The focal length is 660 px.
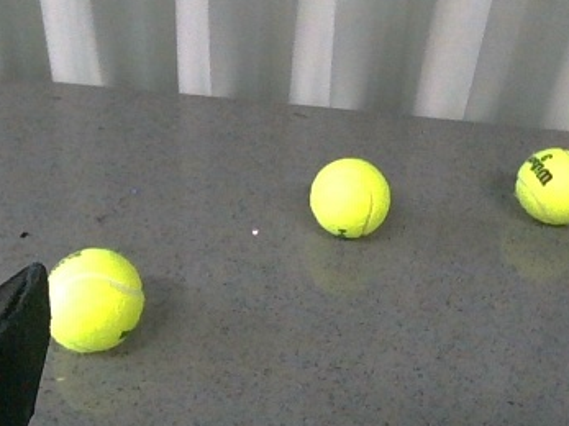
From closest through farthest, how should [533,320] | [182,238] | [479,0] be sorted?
[533,320] < [182,238] < [479,0]

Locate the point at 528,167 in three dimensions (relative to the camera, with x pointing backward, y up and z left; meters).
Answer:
(-0.596, 0.041, -0.219)

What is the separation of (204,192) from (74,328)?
217 millimetres

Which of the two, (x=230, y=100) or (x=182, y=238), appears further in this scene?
(x=230, y=100)

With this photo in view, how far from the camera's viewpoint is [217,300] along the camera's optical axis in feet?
1.623

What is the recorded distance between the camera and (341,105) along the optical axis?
769mm

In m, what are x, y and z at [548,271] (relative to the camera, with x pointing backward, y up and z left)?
(-0.552, -0.047, -0.216)

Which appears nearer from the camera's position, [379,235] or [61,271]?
[61,271]

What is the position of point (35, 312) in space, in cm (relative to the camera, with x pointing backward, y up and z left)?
(-9.5, -1.4, 3.6)

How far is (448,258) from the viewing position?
0.555 m

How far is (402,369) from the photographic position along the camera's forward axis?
0.455 metres

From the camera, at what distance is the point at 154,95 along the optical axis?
0.771 meters

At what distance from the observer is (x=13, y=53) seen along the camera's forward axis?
2.567 feet

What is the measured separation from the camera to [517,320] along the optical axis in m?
0.502

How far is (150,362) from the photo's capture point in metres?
0.442

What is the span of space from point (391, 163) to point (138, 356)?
0.344 meters

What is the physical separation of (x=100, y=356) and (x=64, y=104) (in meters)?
0.394

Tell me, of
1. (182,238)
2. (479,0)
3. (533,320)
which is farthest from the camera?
(479,0)

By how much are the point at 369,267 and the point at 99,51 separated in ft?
1.403

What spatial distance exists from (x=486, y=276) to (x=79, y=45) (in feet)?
1.690

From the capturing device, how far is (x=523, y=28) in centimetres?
70.2

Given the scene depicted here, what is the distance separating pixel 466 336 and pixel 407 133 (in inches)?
11.96

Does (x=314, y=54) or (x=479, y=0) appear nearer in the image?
(x=479, y=0)
